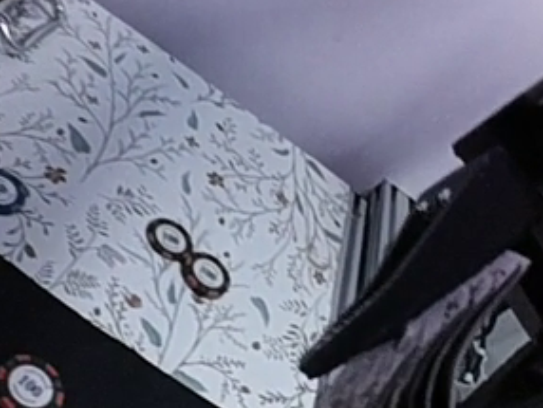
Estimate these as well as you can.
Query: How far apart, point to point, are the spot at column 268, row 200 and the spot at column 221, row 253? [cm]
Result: 11.1 cm.
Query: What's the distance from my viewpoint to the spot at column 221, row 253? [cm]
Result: 52.4 cm.
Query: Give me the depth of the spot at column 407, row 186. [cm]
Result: 79.4 cm.
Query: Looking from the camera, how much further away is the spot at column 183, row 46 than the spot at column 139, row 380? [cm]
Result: 34.8 cm.
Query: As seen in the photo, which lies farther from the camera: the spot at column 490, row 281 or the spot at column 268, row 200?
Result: The spot at column 268, row 200.
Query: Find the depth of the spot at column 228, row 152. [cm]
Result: 62.8 cm.
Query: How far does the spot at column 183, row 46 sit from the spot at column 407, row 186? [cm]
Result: 32.2 cm.
